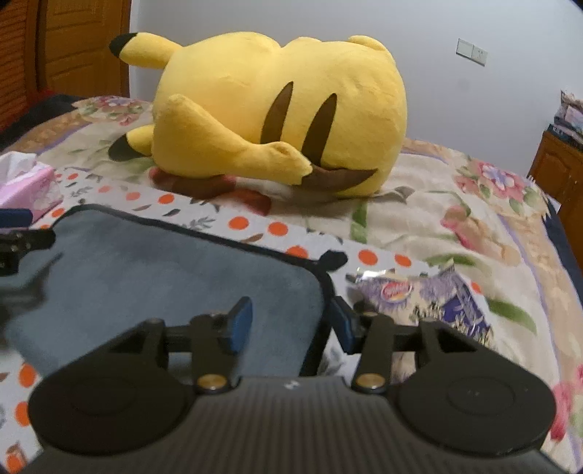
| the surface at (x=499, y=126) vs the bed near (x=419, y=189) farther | The surface at (x=499, y=126). |
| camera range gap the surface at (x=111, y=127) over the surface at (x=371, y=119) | 24 cm. |
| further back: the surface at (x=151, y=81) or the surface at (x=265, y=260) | The surface at (x=151, y=81). |
